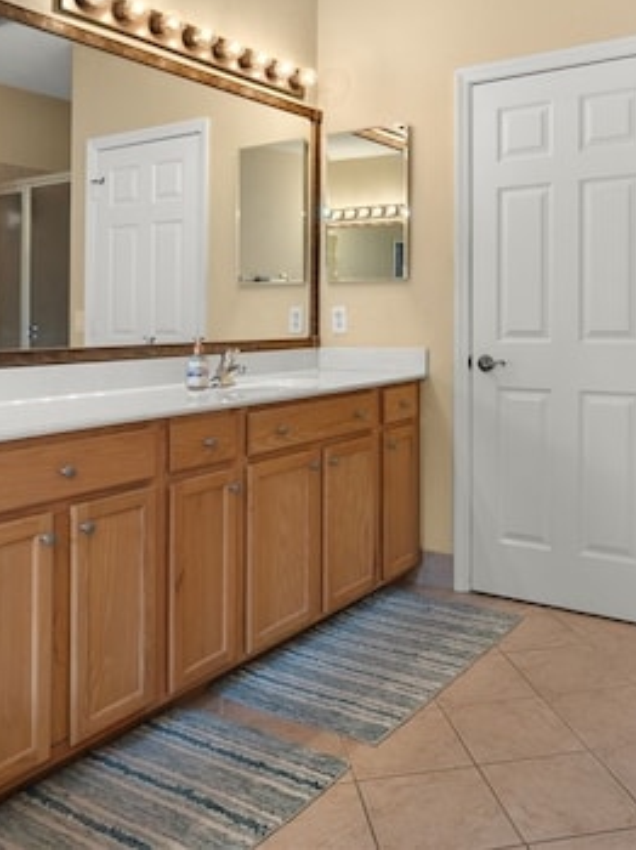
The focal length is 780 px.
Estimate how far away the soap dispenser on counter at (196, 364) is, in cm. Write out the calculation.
Endpoints: (197, 338), (197, 390)
Physical size ≈ 18.2 cm
Size in pixels = 390 - 338 = 52 px
Distance = focal length * physical size / size in pixels = 780 * 18.2 / 52 = 273.0 cm
